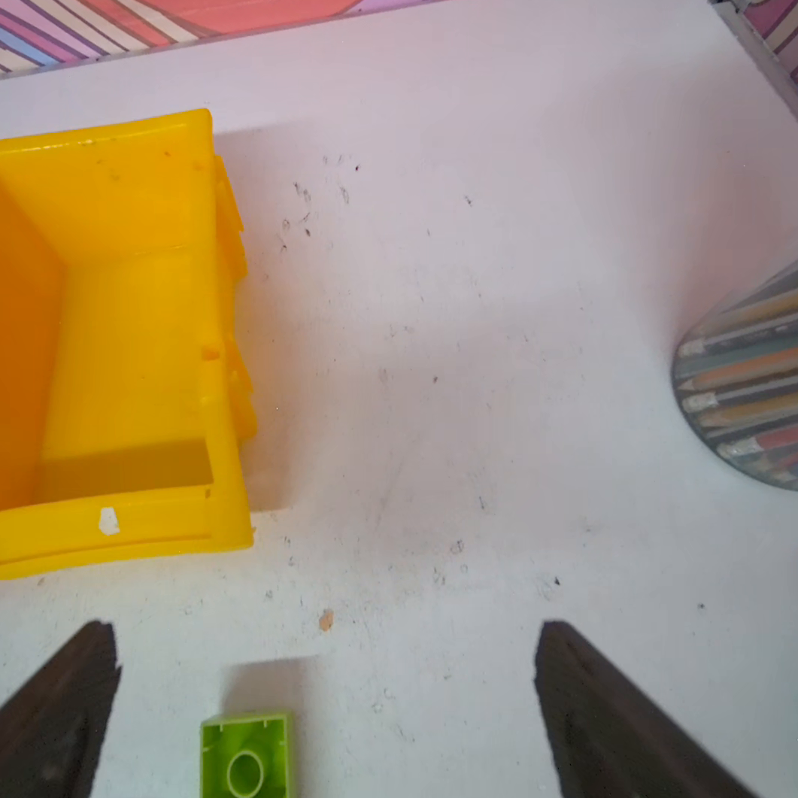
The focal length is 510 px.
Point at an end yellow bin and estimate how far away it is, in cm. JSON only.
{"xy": [93, 537], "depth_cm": 20.5}
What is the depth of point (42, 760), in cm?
7.1
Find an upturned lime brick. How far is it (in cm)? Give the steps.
Location: (245, 760)
Edge pixels: (201, 763), (292, 763)
Size in the image = 292 - 201 = 91 px
Actual size ~ 3.4 cm
Depth = focal length * actual size / size in the image = 510 * 3.4 / 91 = 19.1 cm
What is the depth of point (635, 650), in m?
0.203
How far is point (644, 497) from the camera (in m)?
0.227
